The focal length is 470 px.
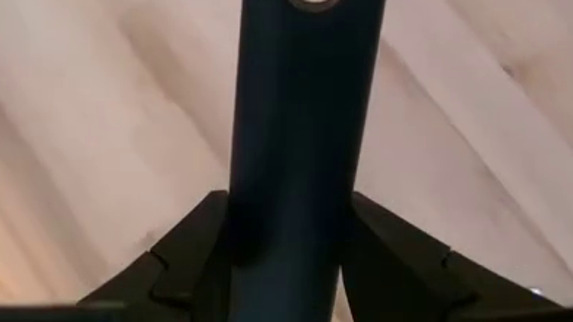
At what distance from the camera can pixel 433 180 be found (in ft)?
1.044

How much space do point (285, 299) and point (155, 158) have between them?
0.834ft

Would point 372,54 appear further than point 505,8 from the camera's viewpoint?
No

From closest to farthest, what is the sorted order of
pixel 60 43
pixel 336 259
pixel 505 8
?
1. pixel 336 259
2. pixel 505 8
3. pixel 60 43

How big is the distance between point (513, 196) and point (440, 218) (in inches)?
1.84

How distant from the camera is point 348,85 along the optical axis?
0.087 m

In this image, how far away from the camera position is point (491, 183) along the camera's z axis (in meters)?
0.315

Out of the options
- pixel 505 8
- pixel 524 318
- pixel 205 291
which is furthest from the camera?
pixel 505 8

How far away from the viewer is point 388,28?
0.316 m

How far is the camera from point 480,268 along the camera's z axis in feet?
0.236

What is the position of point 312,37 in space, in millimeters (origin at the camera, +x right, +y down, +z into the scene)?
(4, -22, 82)

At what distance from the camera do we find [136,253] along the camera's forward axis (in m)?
0.338

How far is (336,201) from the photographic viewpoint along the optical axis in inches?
3.77

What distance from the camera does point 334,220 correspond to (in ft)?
0.317

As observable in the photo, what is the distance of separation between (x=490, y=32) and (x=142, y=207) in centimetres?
26.2

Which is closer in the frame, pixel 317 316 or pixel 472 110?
pixel 317 316

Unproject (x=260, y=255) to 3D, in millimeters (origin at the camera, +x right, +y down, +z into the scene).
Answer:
(-5, 19, 97)

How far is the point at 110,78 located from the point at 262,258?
279mm

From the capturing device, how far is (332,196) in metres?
0.095

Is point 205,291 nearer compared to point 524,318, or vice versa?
point 524,318

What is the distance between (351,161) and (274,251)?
0.023m

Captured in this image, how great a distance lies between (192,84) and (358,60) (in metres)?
0.258

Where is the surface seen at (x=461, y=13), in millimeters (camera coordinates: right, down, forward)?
(112, -95, 311)
